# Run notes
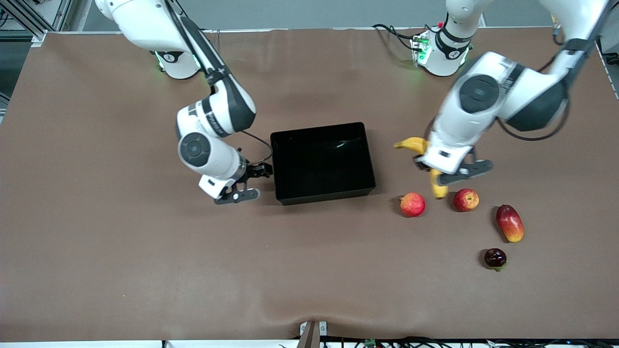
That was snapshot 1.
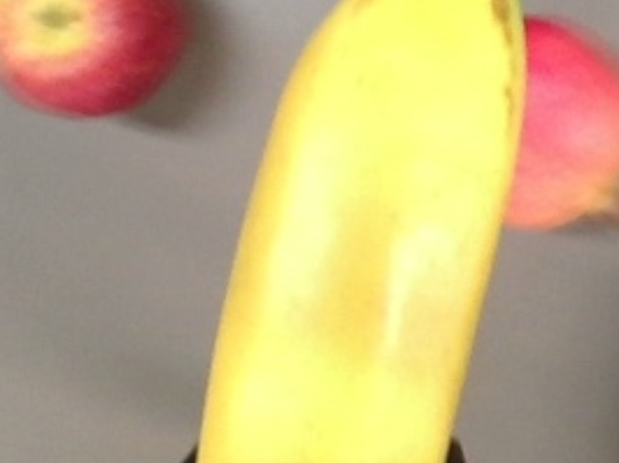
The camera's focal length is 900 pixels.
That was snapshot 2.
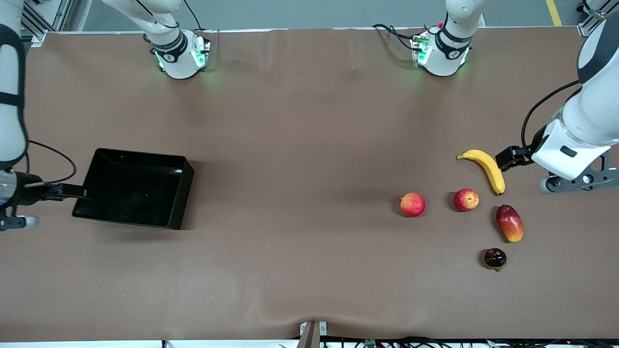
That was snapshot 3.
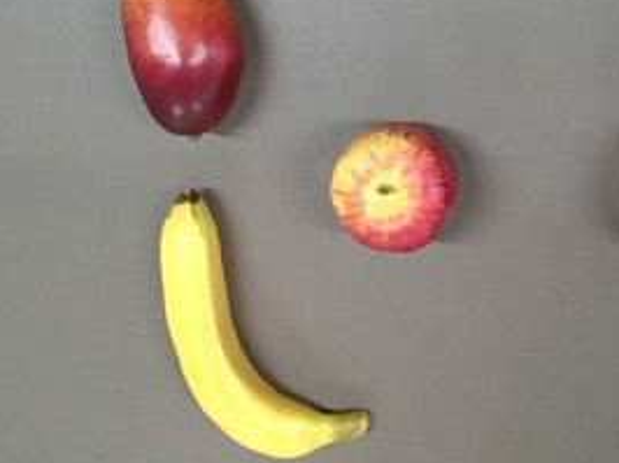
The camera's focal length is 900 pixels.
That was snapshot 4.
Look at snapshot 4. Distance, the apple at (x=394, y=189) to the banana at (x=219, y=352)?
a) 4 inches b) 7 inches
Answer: b)
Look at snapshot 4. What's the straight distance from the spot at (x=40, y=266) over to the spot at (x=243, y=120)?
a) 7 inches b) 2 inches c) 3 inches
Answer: a)
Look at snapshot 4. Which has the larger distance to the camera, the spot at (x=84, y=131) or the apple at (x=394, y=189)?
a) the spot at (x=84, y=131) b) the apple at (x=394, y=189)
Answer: a)
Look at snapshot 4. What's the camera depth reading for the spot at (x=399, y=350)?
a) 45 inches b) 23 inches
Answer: b)
